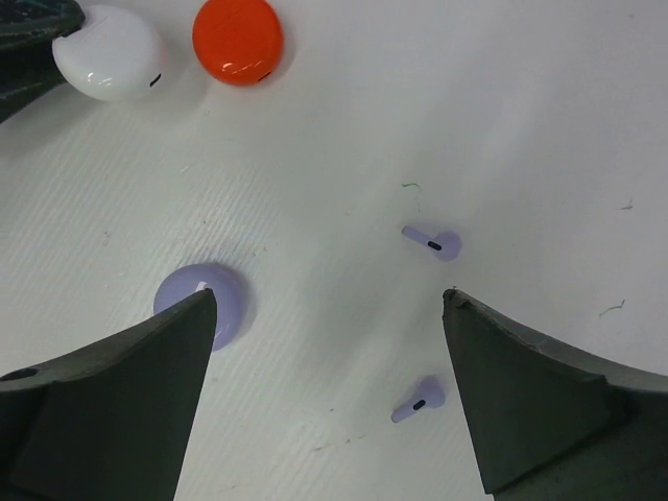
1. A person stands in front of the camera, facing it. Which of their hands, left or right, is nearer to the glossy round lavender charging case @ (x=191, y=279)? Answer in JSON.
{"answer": "right"}
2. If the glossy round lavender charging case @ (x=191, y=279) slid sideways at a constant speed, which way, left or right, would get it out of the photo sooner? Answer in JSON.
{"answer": "left"}
